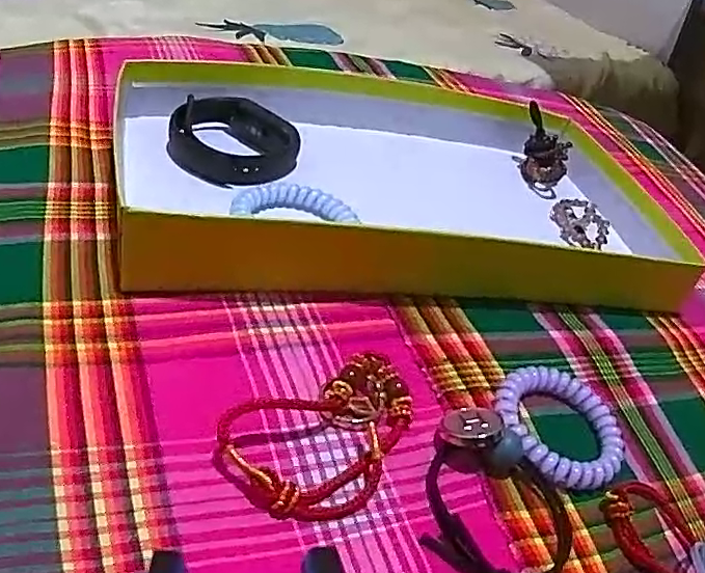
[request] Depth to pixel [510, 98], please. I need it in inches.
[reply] 19.2
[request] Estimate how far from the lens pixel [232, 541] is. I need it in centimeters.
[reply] 15.2
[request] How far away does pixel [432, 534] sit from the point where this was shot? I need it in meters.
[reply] 0.171
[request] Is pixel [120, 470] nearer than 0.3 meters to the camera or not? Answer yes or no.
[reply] yes
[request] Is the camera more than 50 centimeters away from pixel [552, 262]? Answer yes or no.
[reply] no
